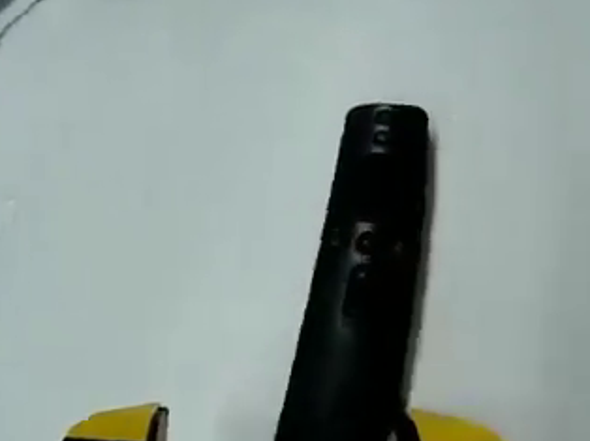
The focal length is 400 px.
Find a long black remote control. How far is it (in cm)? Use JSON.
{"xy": [341, 410], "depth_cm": 11.7}
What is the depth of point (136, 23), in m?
0.309
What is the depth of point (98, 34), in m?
0.328
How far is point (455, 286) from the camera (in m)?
0.136
